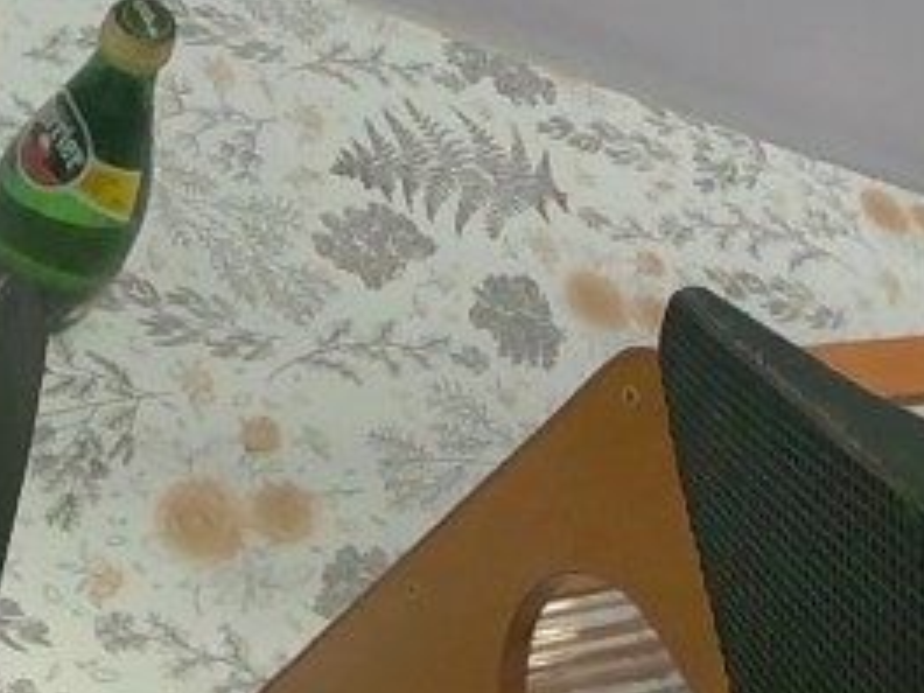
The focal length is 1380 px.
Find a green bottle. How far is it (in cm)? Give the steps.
Pixel: (68, 204)
Edge pixels: (38, 113), (148, 194)
Span in pixels = √((148 - 38)² + (194 - 113)²) = 137 px
Actual span ≈ 5.6 cm
Distance = focal length · actual span / span in pixels = 1380 · 5.6 / 137 = 56.4 cm
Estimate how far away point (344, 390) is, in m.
0.684
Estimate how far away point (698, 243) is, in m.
0.862
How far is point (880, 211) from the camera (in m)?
0.960
